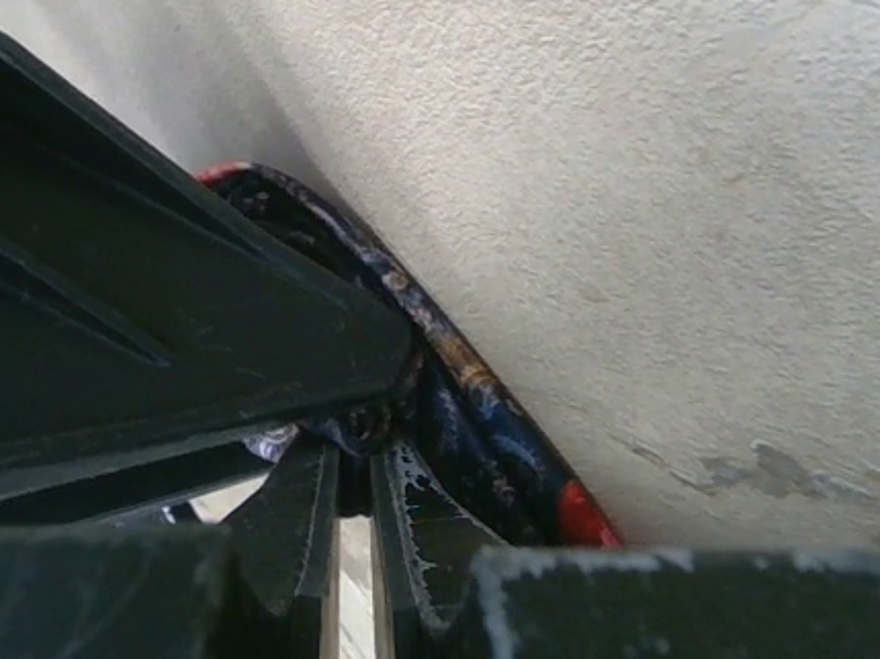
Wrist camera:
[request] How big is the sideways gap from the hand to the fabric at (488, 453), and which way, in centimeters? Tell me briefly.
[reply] Close to 1.9 cm right.
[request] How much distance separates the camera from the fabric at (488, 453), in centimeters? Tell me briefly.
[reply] It's 13.0 cm away.
